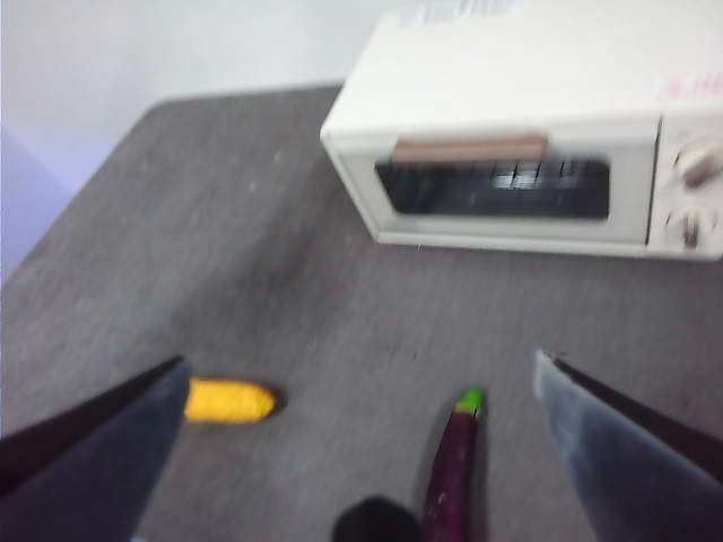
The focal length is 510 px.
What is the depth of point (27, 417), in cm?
67.7
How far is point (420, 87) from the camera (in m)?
0.477
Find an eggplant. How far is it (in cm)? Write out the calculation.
Pixel: (445, 516)
Opposite edges: (433, 463), (471, 467)
Apparent span = √((471 − 433)² + (467 − 463)²) = 38 px
Real span ≈ 3.3 cm
Distance = focal length × real span ÷ apparent span = 510 × 3.3 ÷ 38 = 44.3 cm
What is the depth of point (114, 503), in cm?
9.6
